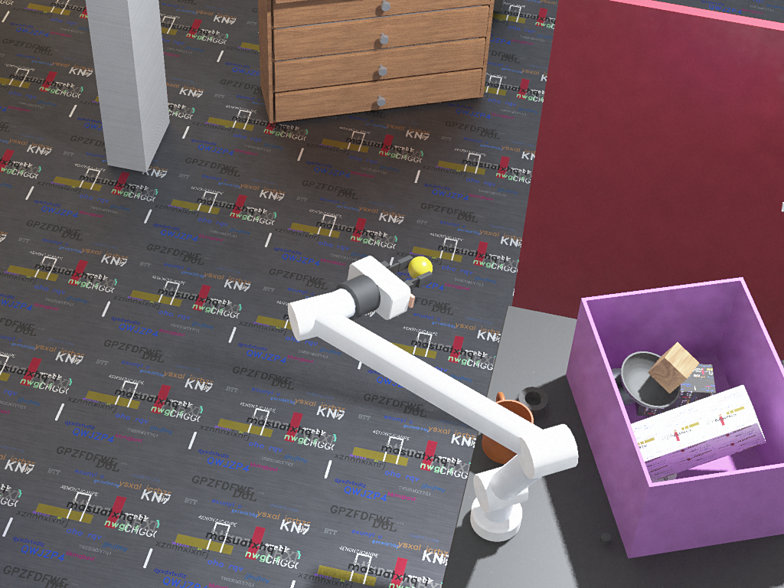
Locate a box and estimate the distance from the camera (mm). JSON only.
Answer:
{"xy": [698, 432], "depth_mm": 2611}

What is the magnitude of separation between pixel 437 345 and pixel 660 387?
4.461 ft

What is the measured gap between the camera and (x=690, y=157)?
10.158 feet

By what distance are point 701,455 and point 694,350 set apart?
1.065 ft

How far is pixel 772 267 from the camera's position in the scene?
3272 mm

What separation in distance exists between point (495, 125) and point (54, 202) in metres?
1.281

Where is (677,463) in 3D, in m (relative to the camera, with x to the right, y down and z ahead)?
(0.485, 0.288, 2.702)

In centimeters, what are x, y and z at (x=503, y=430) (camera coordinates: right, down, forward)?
(16.9, 20.7, 241.2)

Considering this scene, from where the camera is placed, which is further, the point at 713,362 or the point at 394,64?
the point at 394,64

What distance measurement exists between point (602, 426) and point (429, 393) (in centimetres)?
41.8

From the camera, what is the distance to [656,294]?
9.241 feet

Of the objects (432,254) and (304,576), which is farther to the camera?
(432,254)

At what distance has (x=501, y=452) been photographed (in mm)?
2801

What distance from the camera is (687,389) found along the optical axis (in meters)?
2.846

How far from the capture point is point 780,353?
136.31 inches

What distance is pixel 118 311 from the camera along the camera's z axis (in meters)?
4.123

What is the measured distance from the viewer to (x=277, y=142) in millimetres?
4552

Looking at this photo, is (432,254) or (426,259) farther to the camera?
(432,254)
